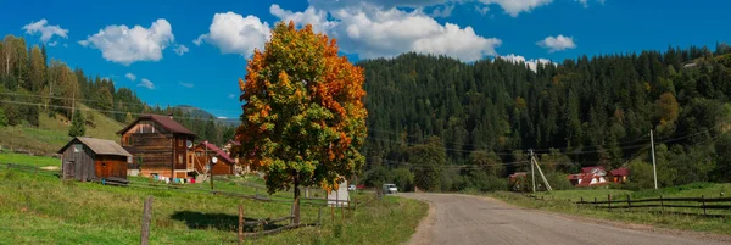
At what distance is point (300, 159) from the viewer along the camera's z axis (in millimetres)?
23938

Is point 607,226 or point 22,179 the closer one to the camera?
point 607,226

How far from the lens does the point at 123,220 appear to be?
2561 centimetres

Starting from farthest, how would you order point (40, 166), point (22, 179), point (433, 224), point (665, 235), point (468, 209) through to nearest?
point (40, 166), point (468, 209), point (22, 179), point (433, 224), point (665, 235)

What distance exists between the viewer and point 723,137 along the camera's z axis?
259ft

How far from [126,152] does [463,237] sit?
4544 centimetres

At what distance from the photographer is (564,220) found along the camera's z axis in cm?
2897

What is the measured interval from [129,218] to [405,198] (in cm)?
4757

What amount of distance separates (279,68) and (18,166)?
36.0m

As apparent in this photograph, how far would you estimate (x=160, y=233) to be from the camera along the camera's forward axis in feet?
73.9

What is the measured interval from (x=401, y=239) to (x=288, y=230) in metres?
5.34

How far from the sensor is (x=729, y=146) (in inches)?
2773

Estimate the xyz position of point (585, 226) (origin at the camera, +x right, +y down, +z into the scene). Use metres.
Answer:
(9.73, 4.58, 24.17)

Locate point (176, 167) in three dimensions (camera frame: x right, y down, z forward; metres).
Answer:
(-25.67, 6.11, 74.00)

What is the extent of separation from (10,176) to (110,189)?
6676mm

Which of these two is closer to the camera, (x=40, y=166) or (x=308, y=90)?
(x=308, y=90)

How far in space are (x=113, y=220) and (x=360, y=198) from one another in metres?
41.2

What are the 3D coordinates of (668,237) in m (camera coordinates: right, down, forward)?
(10.26, 3.88, 18.50)

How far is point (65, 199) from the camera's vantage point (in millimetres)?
29953

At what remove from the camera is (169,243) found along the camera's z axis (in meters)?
19.8

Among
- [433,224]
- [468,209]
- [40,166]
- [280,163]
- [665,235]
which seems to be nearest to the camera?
[665,235]

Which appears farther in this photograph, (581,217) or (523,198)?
(523,198)

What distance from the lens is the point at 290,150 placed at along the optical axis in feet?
78.9
